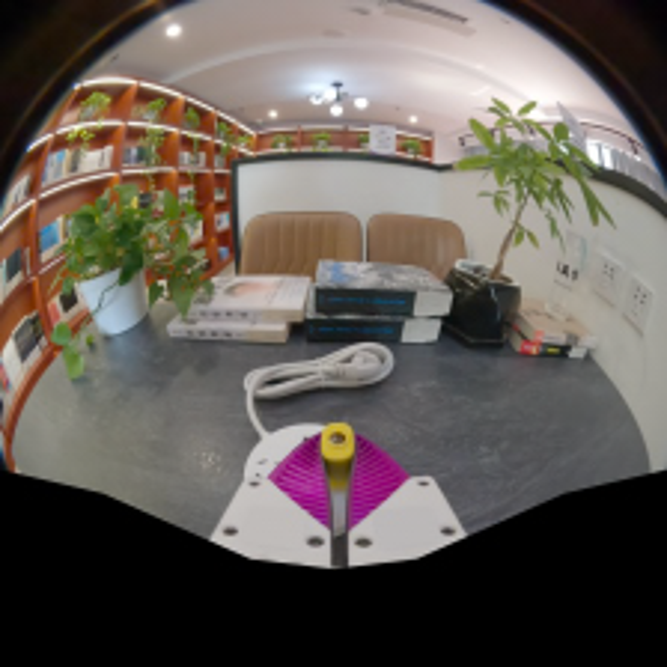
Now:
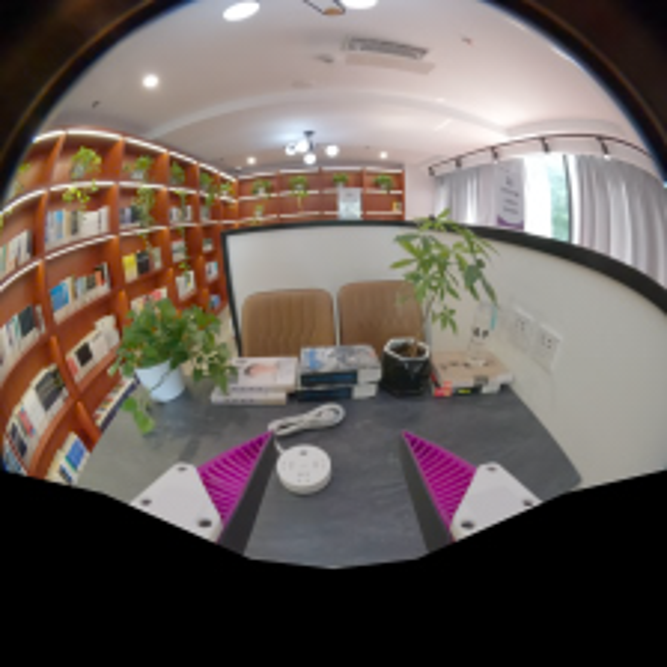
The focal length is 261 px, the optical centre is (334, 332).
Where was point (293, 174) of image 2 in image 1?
[316, 130]
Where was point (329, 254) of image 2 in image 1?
[355, 190]
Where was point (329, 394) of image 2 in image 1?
[362, 330]
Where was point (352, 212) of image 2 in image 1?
[386, 149]
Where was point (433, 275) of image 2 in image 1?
[525, 170]
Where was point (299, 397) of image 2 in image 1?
[309, 333]
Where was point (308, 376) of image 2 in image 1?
[329, 293]
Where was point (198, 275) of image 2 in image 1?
[206, 222]
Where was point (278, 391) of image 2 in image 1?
[274, 320]
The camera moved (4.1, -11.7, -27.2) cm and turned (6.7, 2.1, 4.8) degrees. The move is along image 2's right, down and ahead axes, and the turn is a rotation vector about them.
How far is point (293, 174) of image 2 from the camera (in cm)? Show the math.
Same point in image 1: (316, 130)
Lens distortion: too large to triangulate
Depth by eye ≈ 412.2 cm
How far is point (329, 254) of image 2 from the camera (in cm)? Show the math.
Same point in image 1: (355, 190)
Lens distortion: too large to triangulate
Depth by eye ≈ 159.3 cm
